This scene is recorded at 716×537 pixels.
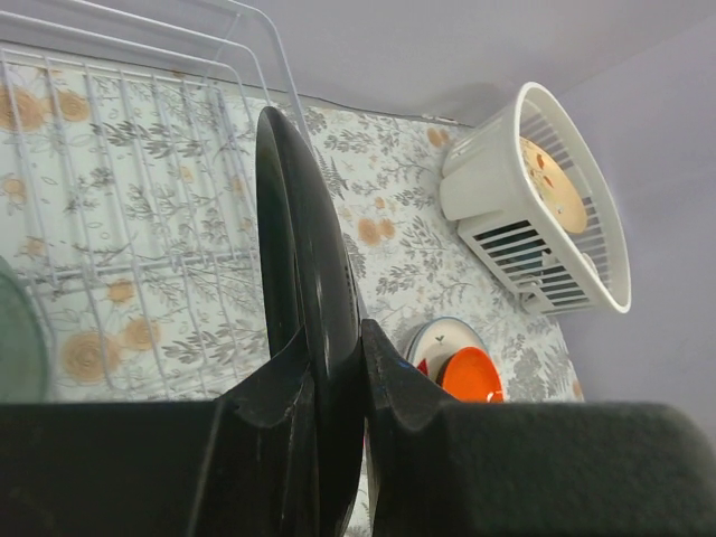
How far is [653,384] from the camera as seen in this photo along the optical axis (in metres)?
0.86

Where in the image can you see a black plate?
[297,281]

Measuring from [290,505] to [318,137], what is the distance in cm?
54.6

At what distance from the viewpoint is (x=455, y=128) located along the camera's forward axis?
84.0cm

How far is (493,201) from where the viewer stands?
2.105ft

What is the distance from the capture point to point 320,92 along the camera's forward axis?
0.59 m

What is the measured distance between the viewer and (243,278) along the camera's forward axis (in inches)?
17.19

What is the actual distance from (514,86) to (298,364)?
2.769 feet

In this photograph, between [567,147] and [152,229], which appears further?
[567,147]

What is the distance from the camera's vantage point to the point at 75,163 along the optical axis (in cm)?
35.7

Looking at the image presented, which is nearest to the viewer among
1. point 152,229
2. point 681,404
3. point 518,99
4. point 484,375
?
point 152,229

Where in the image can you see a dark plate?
(292, 241)

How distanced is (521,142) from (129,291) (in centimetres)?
68.2

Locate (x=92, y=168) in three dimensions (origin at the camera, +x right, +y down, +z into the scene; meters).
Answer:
(-0.216, -0.088, 0.365)

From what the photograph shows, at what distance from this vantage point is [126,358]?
345 mm

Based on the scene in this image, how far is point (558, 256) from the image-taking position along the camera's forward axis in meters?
0.66

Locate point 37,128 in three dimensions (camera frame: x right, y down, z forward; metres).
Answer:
(-0.248, -0.115, 0.344)

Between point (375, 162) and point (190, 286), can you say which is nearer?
point (190, 286)

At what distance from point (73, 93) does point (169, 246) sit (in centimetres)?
15.1
